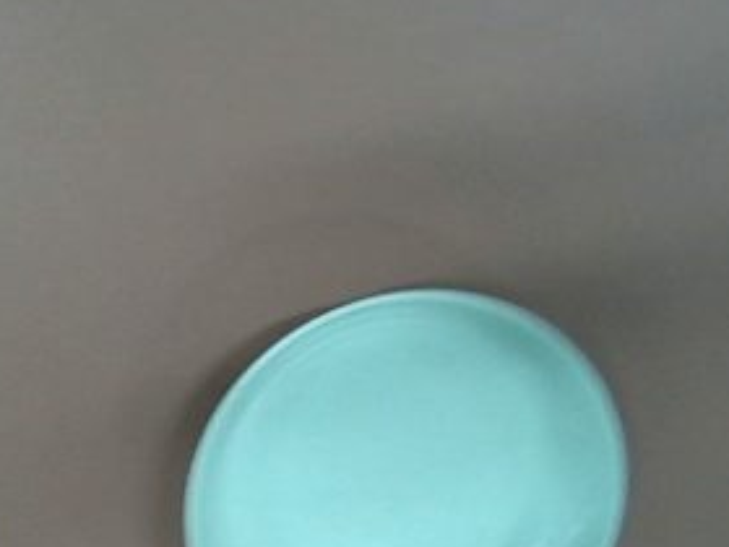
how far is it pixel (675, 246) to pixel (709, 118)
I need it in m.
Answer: 0.057 metres
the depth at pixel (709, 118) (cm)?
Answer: 47.0 centimetres
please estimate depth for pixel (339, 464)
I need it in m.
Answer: 0.457 metres
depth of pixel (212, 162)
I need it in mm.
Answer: 423 millimetres
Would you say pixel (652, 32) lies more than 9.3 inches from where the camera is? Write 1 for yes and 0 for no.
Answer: 1
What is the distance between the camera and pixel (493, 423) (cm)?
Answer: 47.1 centimetres
